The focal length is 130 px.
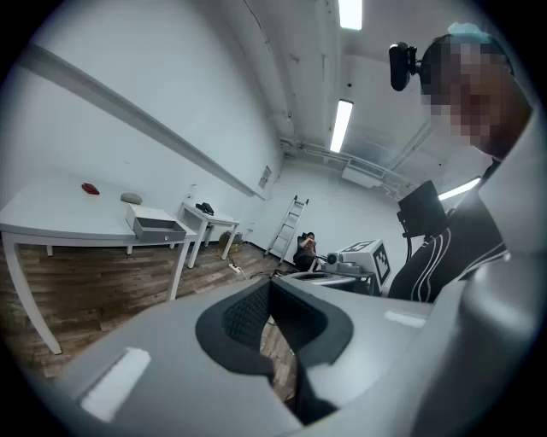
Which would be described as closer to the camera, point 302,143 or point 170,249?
point 170,249

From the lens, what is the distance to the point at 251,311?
7.3cm

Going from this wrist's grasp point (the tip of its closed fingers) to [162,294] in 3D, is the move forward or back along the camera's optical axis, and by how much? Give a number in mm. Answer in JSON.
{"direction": "forward", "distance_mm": 781}

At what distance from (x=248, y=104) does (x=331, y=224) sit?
131.36 inches

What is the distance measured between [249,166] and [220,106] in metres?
1.278

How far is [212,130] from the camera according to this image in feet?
4.681

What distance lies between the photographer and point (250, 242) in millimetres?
3863

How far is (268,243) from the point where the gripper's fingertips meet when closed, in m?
3.668

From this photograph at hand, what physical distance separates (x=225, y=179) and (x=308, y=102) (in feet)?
6.978

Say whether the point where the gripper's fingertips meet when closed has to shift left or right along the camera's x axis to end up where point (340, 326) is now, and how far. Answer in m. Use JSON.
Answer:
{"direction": "right", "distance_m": 0.020}

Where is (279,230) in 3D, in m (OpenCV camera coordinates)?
(0.167, 0.362, 3.644)

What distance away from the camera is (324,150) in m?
3.059

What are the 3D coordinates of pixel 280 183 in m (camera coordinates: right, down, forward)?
(0.238, -1.081, 3.960)

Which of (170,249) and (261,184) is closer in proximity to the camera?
(170,249)

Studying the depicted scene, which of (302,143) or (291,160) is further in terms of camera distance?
(291,160)

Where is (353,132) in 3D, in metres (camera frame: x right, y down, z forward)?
(1.684, -1.803, 2.157)

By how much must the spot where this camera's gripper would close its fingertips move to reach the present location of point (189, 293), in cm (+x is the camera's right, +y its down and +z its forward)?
(-89.9, 74.7, 100.6)

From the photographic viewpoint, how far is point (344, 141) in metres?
2.509

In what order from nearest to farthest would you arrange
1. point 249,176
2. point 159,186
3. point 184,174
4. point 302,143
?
point 159,186 < point 184,174 < point 249,176 < point 302,143

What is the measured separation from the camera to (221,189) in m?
2.289

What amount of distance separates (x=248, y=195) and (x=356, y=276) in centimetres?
322.5

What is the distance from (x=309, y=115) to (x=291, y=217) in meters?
2.565

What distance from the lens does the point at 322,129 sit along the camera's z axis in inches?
93.76

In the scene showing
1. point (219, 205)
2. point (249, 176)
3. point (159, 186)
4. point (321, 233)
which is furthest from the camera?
point (321, 233)

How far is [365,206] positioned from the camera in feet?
10.529

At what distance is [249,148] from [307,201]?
6.926 ft

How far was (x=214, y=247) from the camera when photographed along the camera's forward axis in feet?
8.367
